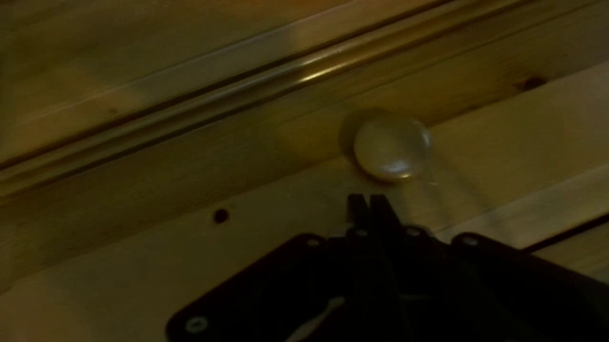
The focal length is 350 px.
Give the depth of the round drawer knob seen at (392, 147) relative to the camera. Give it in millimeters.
218mm
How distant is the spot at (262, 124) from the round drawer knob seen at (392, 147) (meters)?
0.093m
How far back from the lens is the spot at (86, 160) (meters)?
0.249m
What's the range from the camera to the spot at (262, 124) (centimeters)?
25.0cm
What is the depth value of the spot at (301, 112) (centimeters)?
25.0cm
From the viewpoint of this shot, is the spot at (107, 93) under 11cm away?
no
